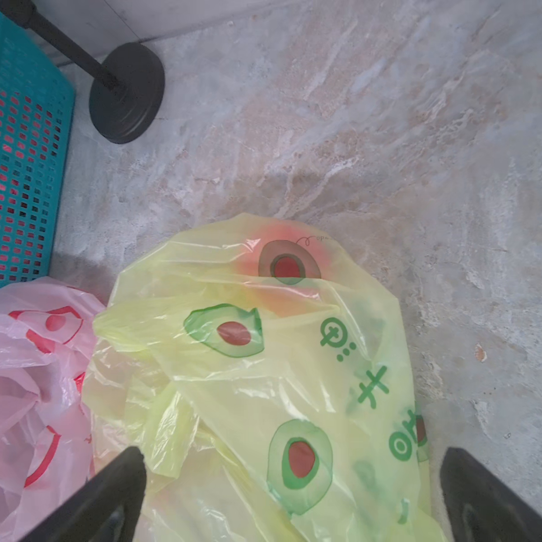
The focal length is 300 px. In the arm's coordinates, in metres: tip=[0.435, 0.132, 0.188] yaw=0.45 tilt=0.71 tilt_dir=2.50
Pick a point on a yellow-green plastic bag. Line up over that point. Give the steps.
Yellow-green plastic bag: pixel (249, 371)
Where the gripper would land: (342, 412)
Offset right in the picture ≈ -0.049 m
Offset up in the picture ≈ 0.017 m
Picture right, in the arm's axes = (cos(yaw), sin(yaw)) = (cos(0.45), sin(0.45)) = (0.900, 0.435)
Picture up, in the arm's axes = (-sin(yaw), cos(yaw)) = (-0.435, 0.900)
Move = offset right × picture right + offset up × picture up = -0.049 × (0.900, 0.435) + 0.017 × (-0.435, 0.900) = (-0.051, -0.006) m
Target = tip + move = (0.435, 0.132) + (-0.051, -0.006) = (0.384, 0.126) m
Length of the move = √((-0.051)² + (-0.006)²) = 0.051 m
Lined up before moving (within 0.02 m)? 0.051 ≥ 0.02, so no
